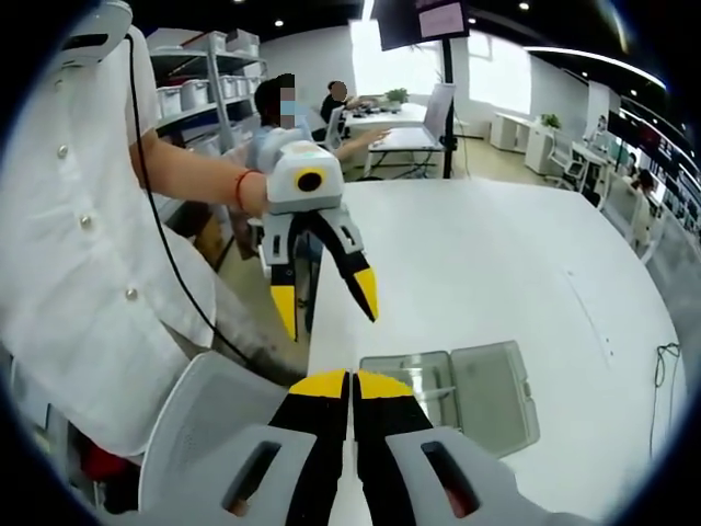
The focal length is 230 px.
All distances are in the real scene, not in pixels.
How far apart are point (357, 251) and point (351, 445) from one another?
9.39 inches

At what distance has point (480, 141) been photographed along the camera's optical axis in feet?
12.063

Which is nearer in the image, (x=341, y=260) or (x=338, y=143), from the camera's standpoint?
(x=341, y=260)

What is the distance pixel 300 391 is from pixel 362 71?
16.662 feet

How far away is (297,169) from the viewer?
0.597ft

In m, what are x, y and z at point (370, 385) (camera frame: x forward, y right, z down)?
(0.093, 0.009, 0.052)

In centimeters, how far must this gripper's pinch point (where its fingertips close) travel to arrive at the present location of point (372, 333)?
22.8

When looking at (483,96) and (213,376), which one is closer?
(213,376)

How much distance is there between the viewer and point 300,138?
207 millimetres

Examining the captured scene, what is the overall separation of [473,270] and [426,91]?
4.737 m

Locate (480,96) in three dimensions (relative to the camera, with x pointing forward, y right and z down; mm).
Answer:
(3085, 2530, -3364)

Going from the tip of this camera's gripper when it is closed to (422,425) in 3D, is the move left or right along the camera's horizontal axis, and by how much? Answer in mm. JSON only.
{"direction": "right", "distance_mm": 19}

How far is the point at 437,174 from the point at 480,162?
1.409m

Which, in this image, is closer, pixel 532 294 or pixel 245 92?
pixel 532 294

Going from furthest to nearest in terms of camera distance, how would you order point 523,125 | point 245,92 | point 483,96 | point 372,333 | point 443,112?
point 483,96 > point 523,125 > point 245,92 > point 443,112 > point 372,333

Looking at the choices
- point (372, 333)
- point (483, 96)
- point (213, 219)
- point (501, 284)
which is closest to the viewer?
point (372, 333)

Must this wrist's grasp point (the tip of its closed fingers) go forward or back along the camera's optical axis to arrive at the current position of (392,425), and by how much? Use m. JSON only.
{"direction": "back", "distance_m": 0.063}

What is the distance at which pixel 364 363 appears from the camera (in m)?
0.270

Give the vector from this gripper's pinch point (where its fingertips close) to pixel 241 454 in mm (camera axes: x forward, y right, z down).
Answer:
(-82, -34, -11)

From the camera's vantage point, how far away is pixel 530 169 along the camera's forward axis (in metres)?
2.648

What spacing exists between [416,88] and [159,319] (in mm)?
5041

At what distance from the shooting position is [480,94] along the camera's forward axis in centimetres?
305.5

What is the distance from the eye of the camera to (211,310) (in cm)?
28.7

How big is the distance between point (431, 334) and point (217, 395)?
0.302m

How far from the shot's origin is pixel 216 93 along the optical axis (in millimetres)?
1240

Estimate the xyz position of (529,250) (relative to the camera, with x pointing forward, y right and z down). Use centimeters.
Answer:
(43.6, 42.8, -4.3)

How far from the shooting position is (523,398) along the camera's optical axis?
0.209 meters
